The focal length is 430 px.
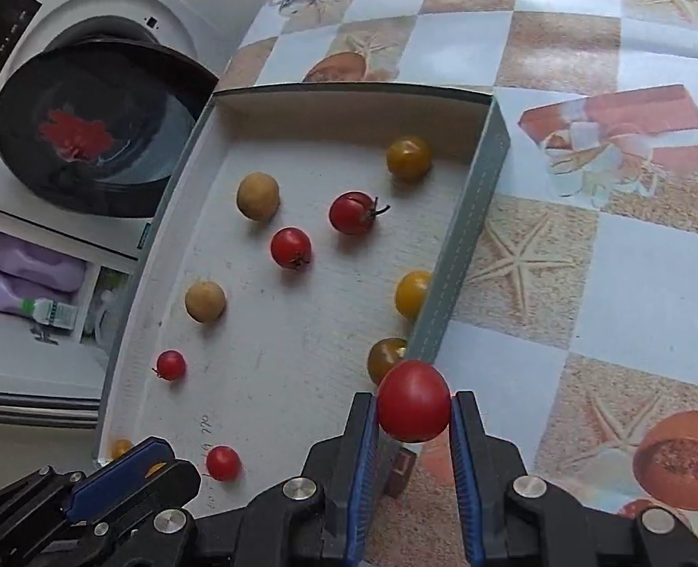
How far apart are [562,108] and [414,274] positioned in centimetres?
11.3

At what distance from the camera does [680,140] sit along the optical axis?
0.480ft

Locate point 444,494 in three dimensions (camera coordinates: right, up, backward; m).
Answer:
(0.040, -0.092, -0.169)

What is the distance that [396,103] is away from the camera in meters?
0.205

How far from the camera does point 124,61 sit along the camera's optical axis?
1.516 feet

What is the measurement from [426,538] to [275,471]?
0.289 feet

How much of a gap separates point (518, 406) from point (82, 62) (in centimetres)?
62.0

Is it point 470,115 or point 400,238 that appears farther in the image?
point 400,238

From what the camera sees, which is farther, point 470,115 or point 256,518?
point 470,115

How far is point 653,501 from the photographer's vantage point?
12.2 centimetres

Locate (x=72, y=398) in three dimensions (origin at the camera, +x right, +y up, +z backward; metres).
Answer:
(-0.422, -0.163, -0.531)

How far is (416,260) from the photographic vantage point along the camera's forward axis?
200mm

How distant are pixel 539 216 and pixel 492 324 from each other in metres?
0.054

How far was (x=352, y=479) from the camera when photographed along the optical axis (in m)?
0.082

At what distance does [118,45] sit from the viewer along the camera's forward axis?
1.416 ft

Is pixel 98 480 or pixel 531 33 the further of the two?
pixel 531 33

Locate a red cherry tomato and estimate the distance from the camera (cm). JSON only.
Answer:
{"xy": [413, 400], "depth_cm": 11.0}

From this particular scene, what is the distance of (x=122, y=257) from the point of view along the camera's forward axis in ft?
3.054
